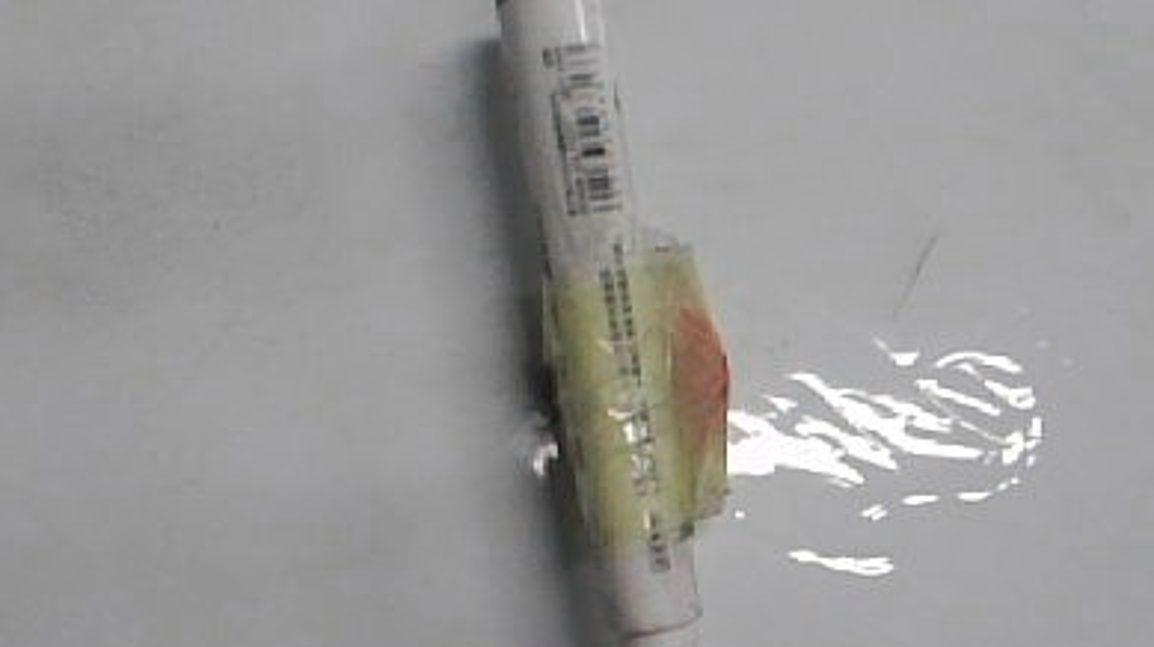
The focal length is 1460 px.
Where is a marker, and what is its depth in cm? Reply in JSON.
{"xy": [630, 333], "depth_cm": 21.3}
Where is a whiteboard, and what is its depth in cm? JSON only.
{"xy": [1099, 135], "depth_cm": 24.8}
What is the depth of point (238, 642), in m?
0.241
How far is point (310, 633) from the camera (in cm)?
24.2
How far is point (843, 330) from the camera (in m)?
0.246
